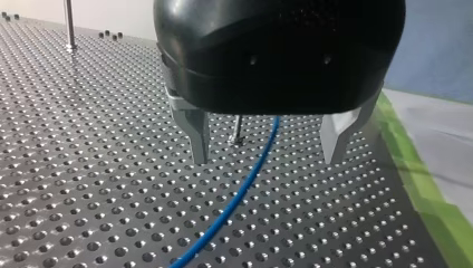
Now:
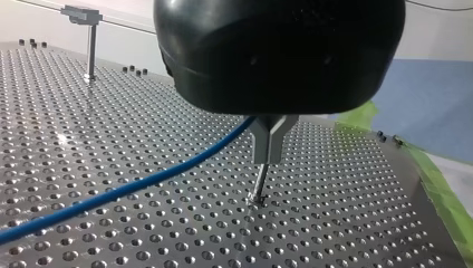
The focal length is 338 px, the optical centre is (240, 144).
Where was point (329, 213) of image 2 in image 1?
[294, 145]
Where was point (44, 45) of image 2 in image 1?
[16, 17]
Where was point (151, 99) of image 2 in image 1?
[132, 63]
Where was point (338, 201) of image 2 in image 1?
[302, 136]
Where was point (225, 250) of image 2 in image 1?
[216, 179]
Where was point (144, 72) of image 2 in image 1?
[119, 35]
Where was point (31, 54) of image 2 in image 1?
[9, 28]
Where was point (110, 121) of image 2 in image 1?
[103, 87]
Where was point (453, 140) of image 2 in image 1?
[409, 73]
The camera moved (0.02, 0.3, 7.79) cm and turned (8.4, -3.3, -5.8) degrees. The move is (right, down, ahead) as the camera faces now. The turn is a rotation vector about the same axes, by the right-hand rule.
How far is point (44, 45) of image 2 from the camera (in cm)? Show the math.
Same point in image 1: (16, 17)
Lens distortion: small
Without the rotation = (16, 17) rotated by (-8.4, 3.3, 5.8) degrees = (63, 55)
Parallax in x = 63 - 44 = 19 px
Pixels from centre = 63 - 240 = -177 px
Depth = (focal length * move right - pixels from centre * move ahead) / parallax = (338 * 0.02 - (-177) * 7.79) / 19 = (6.76 - (-1378.83)) / 19 = 1385.59 / 19 = 72.9 cm
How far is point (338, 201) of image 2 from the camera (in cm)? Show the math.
Same point in image 1: (302, 136)
Lens distortion: small
Without the rotation = (302, 136) rotated by (-8.4, 3.3, 5.8) degrees = (321, 193)
Parallax in x = 321 - 338 = -17 px
Pixels from centre = 321 - 240 = 81 px
Depth = (focal length * move right - pixels from centre * move ahead) / parallax = (338 * 0.02 - 81 * 7.79) / (-17) = (6.76 - 630.99) / (-17) = -624.23 / (-17) = 36.7 cm
